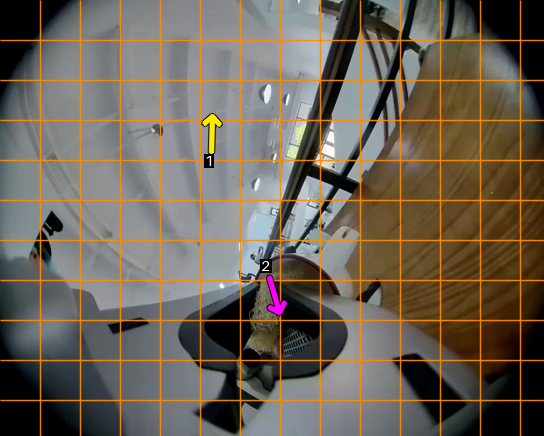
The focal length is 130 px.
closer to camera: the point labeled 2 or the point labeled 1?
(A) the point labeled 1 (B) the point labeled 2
B
